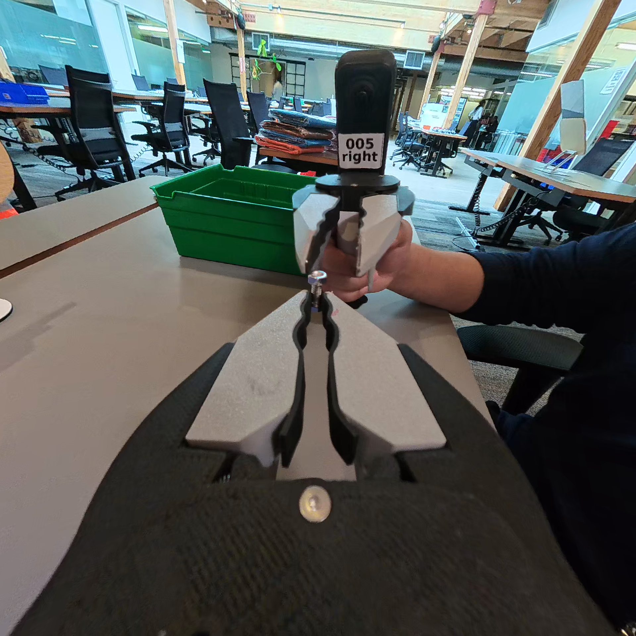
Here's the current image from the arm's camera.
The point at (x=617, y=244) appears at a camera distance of 29 centimeters.
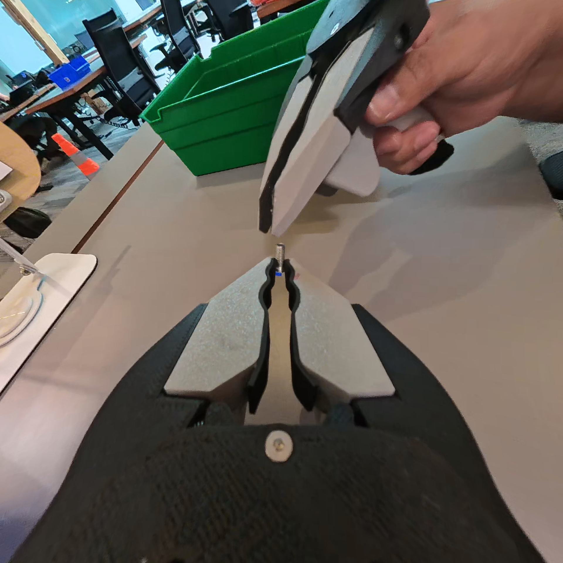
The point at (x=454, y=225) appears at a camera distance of 20 centimeters.
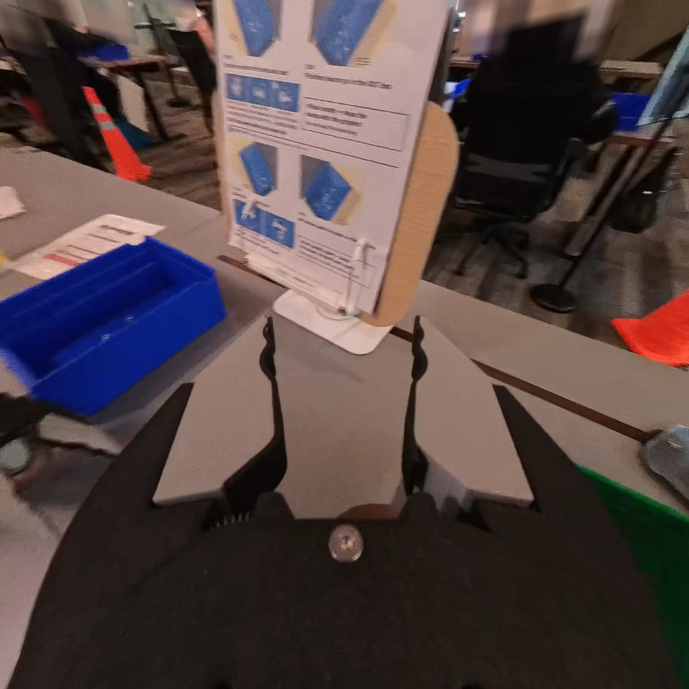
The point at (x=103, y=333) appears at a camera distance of 53 centimeters.
